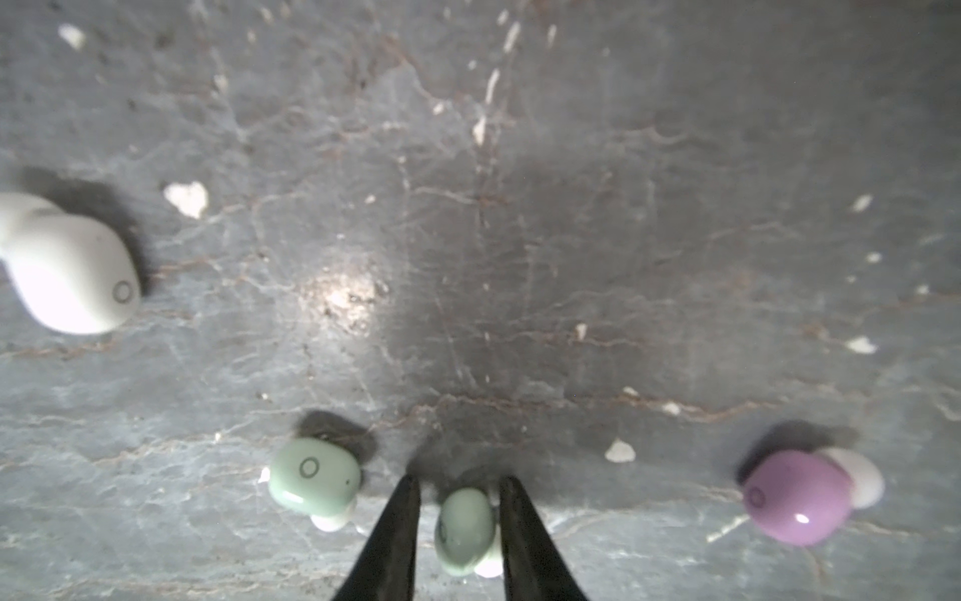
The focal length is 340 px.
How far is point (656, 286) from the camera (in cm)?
7.0
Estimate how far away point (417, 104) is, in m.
0.058
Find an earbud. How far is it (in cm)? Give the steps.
Position in the image: (71, 272)
Edge pixels: (70, 215), (70, 333)
Apparent size = 333 - 215 = 118 px
True size ≈ 2.1 cm
Distance = focal length * true size / apparent size = 340 * 2.1 / 118 = 6.1 cm
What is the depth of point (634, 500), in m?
0.095
